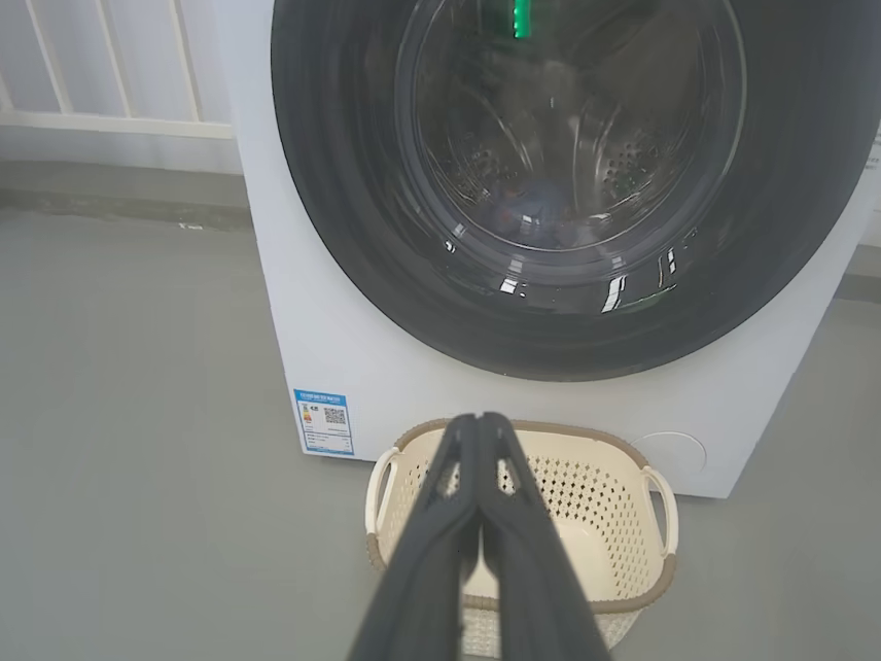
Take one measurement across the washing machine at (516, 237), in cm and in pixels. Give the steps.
True size ≈ 54.6 cm
Endpoints: (256, 237), (859, 237)
Apparent size = 859 − 256 = 603 px
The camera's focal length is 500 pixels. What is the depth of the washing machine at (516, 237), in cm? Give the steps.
Depth = focal length × true size / apparent size = 500 × 54.6 / 603 = 45.3 cm
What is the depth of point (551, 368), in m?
0.483
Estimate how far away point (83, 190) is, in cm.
112.5
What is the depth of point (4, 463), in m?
0.602
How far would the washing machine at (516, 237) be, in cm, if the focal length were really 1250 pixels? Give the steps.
Depth = focal length × true size / apparent size = 1250 × 54.6 / 603 = 113.2 cm
